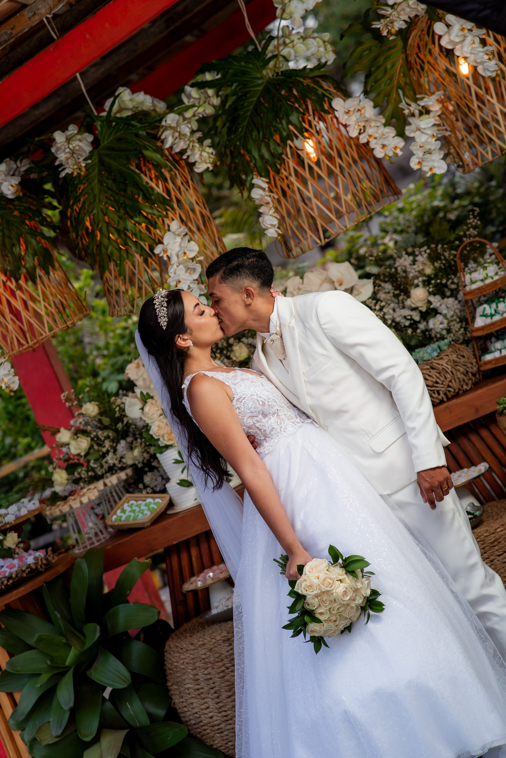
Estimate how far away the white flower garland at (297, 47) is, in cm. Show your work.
Opposite edges: (267, 51), (334, 49)
True span ≈ 22.4 cm
Apparent span = √((334 - 267)² + (51 - 49)²) = 67 px
Focal length ≈ 1790 px
Distance from the camera = focal length × true span / apparent span = 1790 × 22.4 / 67 = 598.4 cm
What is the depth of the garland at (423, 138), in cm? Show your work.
Opposite edges: (420, 95), (427, 176)
True span ≈ 26.0 cm
Apparent span = √((427 - 420)² + (176 - 95)²) = 81 px
Distance from the camera = focal length × true span / apparent span = 1790 × 26.0 / 81 = 574.6 cm
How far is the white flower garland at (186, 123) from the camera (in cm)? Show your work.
Opposite edges: (196, 87), (196, 171)
True span ≈ 28.1 cm
Apparent span = 171 - 87 = 84 px
Distance from the camera = focal length × true span / apparent span = 1790 × 28.1 / 84 = 598.8 cm
